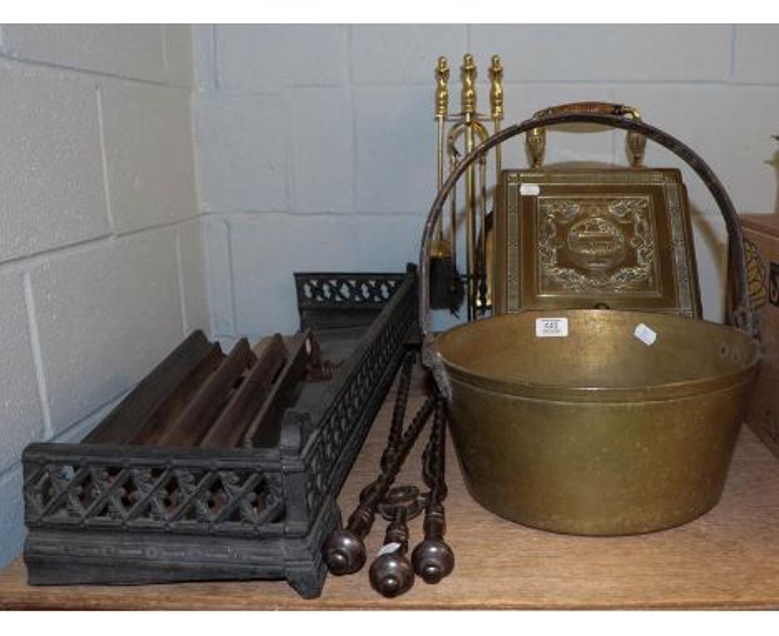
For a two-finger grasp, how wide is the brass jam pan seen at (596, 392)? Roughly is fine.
About 0.3 meters, judging by the image.
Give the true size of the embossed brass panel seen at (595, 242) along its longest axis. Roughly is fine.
Looks like 0.3 meters.
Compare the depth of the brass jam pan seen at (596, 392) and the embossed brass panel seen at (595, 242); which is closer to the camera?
Looks like the brass jam pan.
